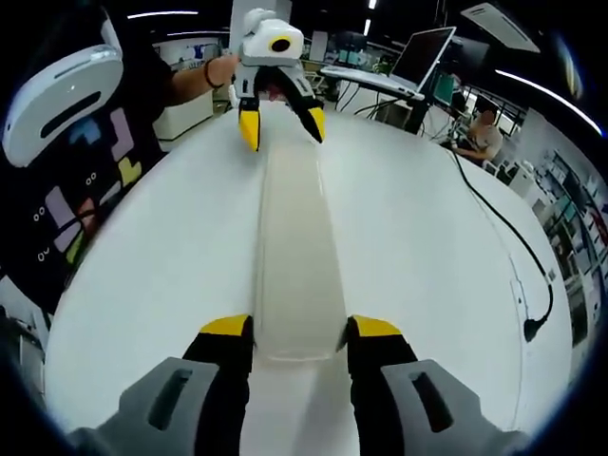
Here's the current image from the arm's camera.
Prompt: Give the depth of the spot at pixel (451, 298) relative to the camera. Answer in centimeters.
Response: 14.9 cm

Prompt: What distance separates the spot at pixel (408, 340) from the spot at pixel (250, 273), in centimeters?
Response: 13.9 cm

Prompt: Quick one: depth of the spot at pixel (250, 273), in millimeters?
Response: 151 mm

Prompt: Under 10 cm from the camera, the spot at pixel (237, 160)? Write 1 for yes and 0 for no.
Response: 0

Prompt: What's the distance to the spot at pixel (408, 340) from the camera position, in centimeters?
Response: 12.4 cm

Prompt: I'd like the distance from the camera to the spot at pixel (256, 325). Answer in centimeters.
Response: 10.6 cm

